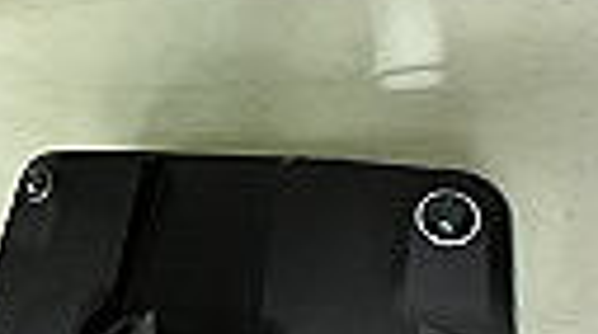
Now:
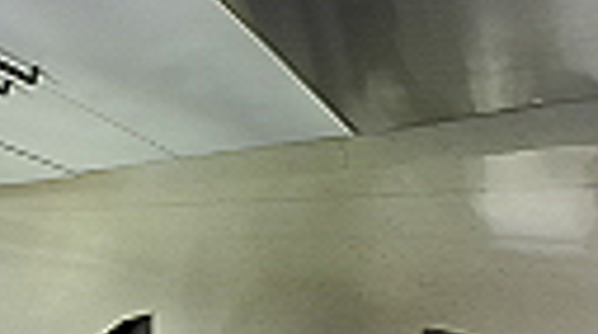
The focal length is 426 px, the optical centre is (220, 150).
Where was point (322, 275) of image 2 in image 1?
[254, 52]
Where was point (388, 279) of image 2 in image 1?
[318, 50]
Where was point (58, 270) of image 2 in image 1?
out of view
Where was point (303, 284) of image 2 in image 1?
[234, 63]
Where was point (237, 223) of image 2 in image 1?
[165, 12]
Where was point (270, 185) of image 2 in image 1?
out of view
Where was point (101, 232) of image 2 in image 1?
[0, 39]
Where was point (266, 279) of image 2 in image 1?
[195, 62]
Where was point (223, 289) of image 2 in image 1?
[148, 77]
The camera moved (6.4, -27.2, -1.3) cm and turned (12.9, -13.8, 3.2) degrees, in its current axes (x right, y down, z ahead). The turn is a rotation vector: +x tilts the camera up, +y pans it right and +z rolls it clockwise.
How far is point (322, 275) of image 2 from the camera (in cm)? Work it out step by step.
Same point in image 1: (254, 52)
Lens distortion: small
Corrected for the turn = (254, 52) rotated by (-12.9, 13.8, -3.2) degrees = (356, 143)
Disparity in y = 143 - 275 = -132 px
Pixels from centre = 143 - 150 = -7 px
Depth = (focal length * move down - pixels from centre * move ahead) / disparity = (426 * (-27.2) - (-7) * (-1.3)) / (-132) = (-11587.2 - 9.1) / (-132) = -11596.3 / (-132) = 87.9 cm
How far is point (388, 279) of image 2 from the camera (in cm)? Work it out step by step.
Same point in image 1: (318, 50)
Lens distortion: small
Corrected for the turn = (318, 50) rotated by (-12.9, 13.8, -3.2) degrees = (427, 135)
Disparity in y = 135 - 279 = -144 px
Pixels from centre = 135 - 150 = -15 px
Depth = (focal length * move down - pixels from centre * move ahead) / disparity = (426 * (-27.2) - (-15) * (-1.3)) / (-144) = (-11587.2 - 19.5) / (-144) = -11606.7 / (-144) = 80.6 cm
